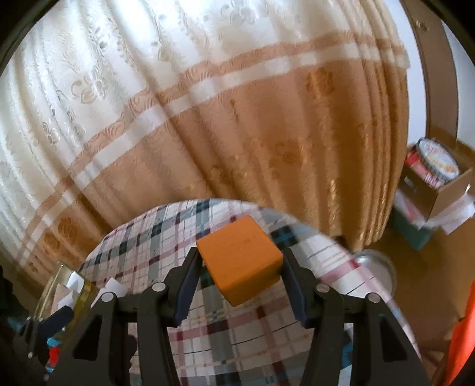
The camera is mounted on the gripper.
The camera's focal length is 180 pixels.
please estimate depth for the orange block @ (243, 262)
(A) 50 millimeters (B) 14 millimeters (C) 26 millimeters (D) 94 millimeters
D
For my lab report, what is the width of the orange block @ (243, 262)?
(A) 67 millimeters (B) 39 millimeters
B
